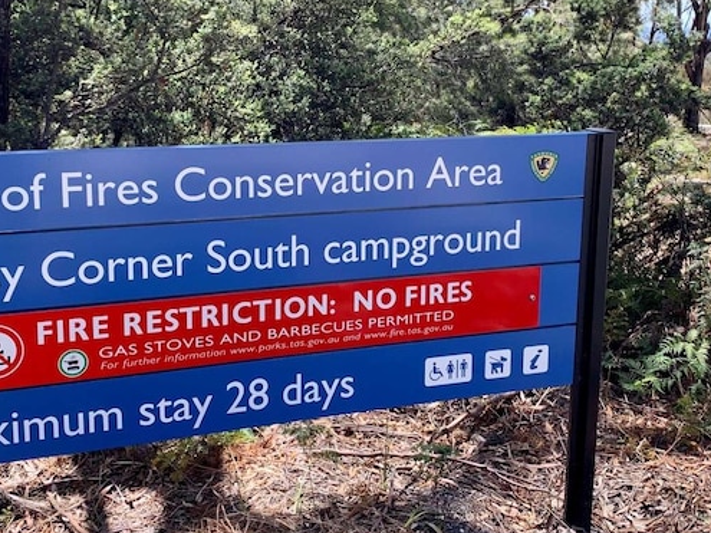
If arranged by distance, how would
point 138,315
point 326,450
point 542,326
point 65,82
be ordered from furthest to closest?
point 65,82
point 326,450
point 542,326
point 138,315

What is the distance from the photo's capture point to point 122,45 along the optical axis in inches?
265

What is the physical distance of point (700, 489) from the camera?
3.54 m

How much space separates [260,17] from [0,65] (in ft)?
7.74

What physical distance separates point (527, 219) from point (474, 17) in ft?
20.7

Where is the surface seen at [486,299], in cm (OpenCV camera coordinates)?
(44, 11, 300)

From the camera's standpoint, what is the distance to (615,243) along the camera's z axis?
554 cm

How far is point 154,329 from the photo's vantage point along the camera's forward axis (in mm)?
2555

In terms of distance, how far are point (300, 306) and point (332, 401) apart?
34 cm

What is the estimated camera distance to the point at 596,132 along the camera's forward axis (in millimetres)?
3008

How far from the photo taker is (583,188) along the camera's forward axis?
3.05 m

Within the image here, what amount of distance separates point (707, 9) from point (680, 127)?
1977cm

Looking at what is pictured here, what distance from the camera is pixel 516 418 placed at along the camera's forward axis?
4047mm

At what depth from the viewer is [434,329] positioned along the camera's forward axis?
116 inches

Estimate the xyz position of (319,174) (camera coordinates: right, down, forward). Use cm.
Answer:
(-11, -28, 268)

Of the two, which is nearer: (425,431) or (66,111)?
(425,431)

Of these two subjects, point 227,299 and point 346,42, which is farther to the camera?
point 346,42

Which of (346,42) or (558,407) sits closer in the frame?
(558,407)

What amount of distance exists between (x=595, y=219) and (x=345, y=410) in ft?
3.62

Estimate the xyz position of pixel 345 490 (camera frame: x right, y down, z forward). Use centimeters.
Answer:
(-4, 86, 341)

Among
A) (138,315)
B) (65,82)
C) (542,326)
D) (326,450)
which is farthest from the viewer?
(65,82)

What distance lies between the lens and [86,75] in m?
6.79

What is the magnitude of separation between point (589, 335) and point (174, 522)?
1623 mm
